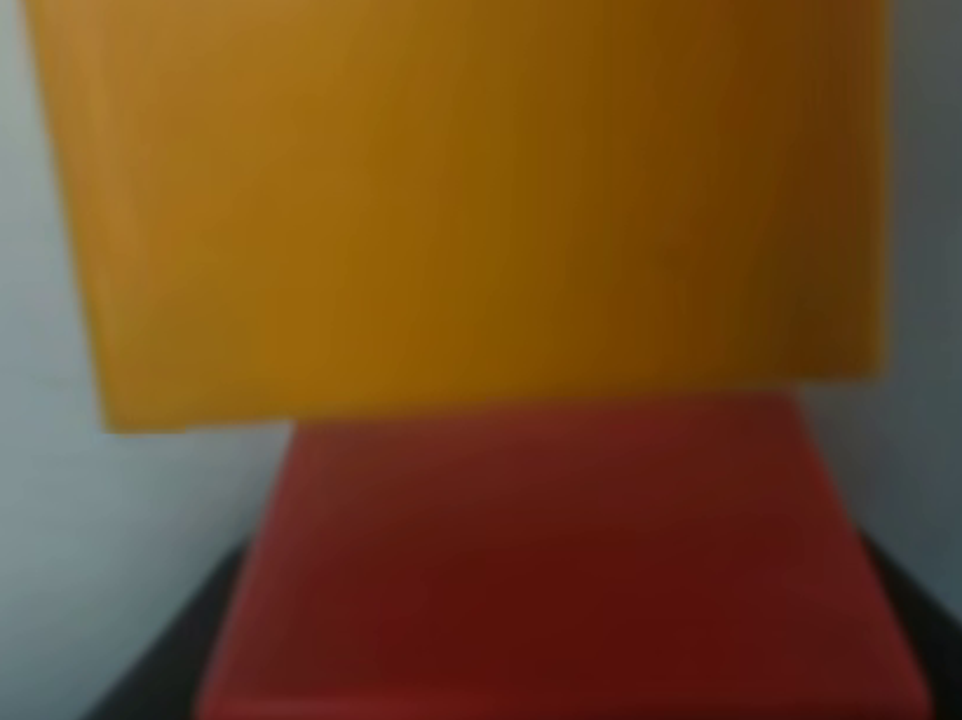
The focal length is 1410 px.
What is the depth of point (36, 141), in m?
0.10
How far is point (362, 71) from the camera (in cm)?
6.9
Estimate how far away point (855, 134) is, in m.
0.07
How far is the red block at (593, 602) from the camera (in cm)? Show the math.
True size ≈ 3.9 cm
Edges: (235, 602), (885, 602)
Size in the image = 885 − 235 = 650 px
Depth = focal length × true size / size in the image = 1410 × 3.9 / 650 = 8.5 cm
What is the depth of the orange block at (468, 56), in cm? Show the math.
True size ≈ 4.2 cm
Edges: (38, 56), (883, 56)
Size in the image = 883 − 38 = 845 px
Depth = focal length × true size / size in the image = 1410 × 4.2 / 845 = 7.0 cm
